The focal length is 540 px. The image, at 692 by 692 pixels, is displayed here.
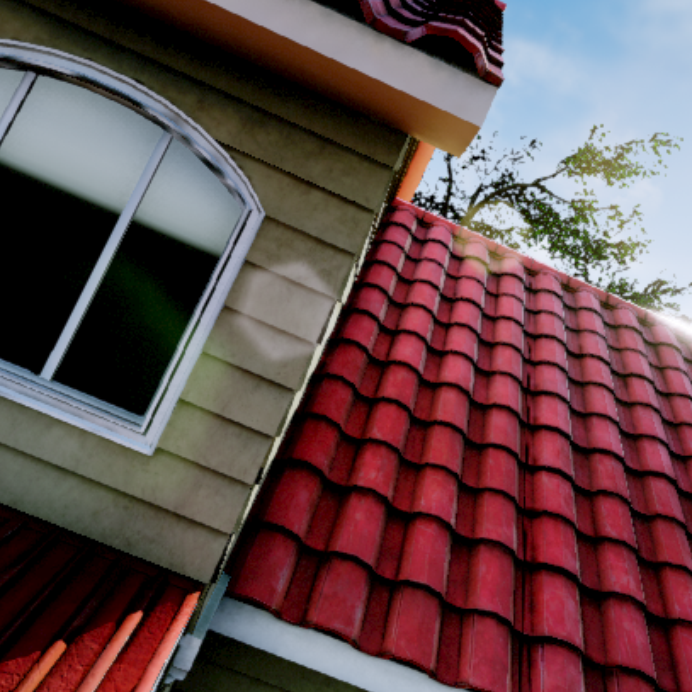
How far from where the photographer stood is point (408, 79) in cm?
226

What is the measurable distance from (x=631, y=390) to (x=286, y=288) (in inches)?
178

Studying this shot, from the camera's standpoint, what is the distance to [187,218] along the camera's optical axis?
112 inches

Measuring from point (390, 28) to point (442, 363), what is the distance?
11.2ft

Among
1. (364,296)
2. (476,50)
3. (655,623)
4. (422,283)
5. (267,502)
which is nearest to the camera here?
(476,50)

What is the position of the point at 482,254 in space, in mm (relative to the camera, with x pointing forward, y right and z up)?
(6469, 1680, 1143)

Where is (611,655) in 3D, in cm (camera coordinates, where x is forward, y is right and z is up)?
(386, 182, -207)

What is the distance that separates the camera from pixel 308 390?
4.58 m

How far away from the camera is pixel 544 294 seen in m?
6.34

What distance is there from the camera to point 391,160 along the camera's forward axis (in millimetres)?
2752

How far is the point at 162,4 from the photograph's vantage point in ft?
8.22

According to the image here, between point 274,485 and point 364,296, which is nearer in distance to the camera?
point 274,485

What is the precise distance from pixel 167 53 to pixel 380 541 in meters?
3.27

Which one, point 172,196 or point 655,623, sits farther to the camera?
point 655,623

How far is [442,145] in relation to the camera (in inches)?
106

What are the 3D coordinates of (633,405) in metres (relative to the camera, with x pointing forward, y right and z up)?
(5.57, 3.03, -0.61)

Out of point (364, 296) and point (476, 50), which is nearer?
point (476, 50)

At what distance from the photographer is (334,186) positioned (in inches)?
109

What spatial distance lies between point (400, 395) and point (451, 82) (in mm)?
2878

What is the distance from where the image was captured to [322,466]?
13.4 feet

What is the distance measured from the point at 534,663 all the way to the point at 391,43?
3.81m

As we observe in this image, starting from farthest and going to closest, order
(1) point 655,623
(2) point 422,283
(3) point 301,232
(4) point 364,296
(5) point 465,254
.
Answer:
(5) point 465,254
(2) point 422,283
(4) point 364,296
(1) point 655,623
(3) point 301,232

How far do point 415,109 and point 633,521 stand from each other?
13.3 feet
